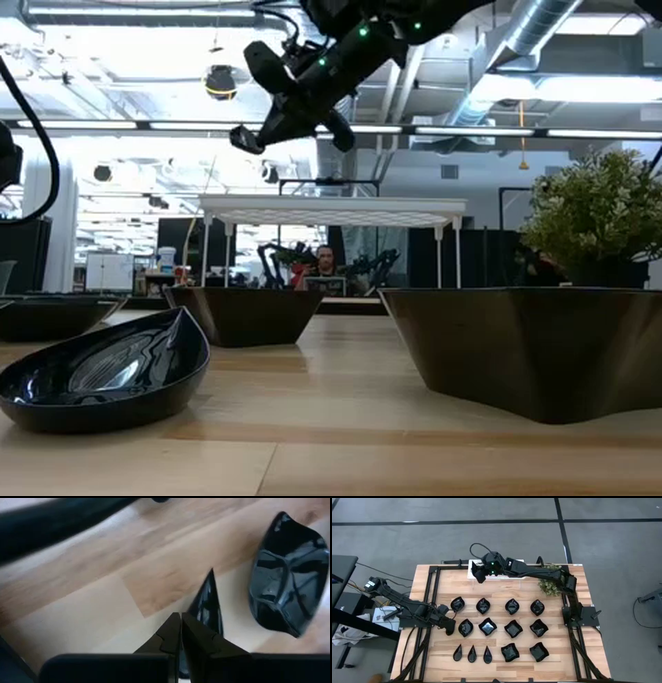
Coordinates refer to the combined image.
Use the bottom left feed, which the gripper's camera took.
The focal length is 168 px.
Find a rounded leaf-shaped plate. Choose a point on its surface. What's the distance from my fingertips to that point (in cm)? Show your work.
Where the fingertips would meet: at (181, 621), depth: about 11.0 cm
Rounded leaf-shaped plate: at (286, 575), depth: about 14.4 cm
Forward = object depth - fingertip depth = 14.4 - 11.0 = 3.4 cm
Right of the fingertips: about 9.5 cm
Down from the fingertips: about -3.4 cm
Straight-line distance = sqrt(forward^2 + right^2 + down^2) = sqrt(3.4^2 + 9.5^2 + (-3.4)^2) = 10.6 cm
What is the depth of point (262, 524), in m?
0.15
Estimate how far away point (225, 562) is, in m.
0.15
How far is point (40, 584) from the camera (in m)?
0.11
